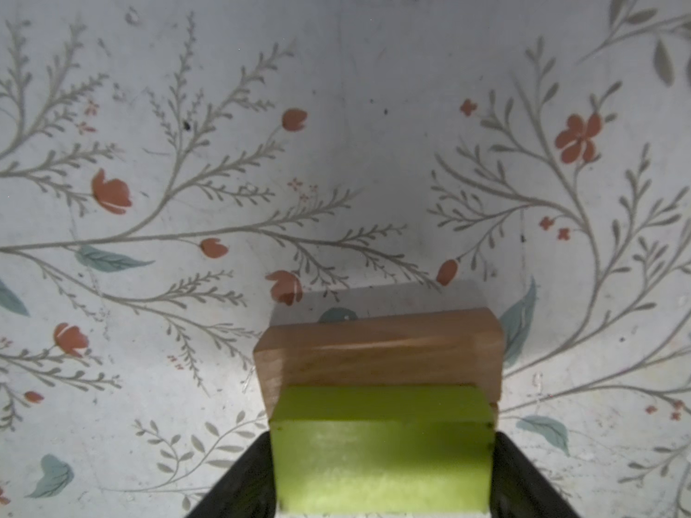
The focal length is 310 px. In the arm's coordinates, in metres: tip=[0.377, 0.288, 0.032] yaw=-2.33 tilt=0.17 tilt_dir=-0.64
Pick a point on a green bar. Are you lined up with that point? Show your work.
Green bar: at (378, 462)
Where the gripper would land: (381, 449)
Offset right in the picture ≈ 0.000 m
Offset up in the picture ≈ 0.004 m
Picture right, in the arm's axes = (cos(yaw), sin(yaw)) = (cos(-2.33), sin(-2.33)) = (-0.688, -0.725)
Picture up, in the arm's axes = (-sin(yaw), cos(yaw)) = (0.725, -0.688)
Move = offset right × picture right + offset up × picture up = 0.000 × (-0.688, -0.725) + 0.004 × (0.725, -0.688) = (0.003, -0.003) m
New position = tip + move = (0.377, 0.288) + (0.003, -0.003) = (0.380, 0.285) m
Distance to move = √(0.003² + (-0.003)²) = 0.004 m
Lined up (within 0.02 m)? 0.004 < 0.02, so yes
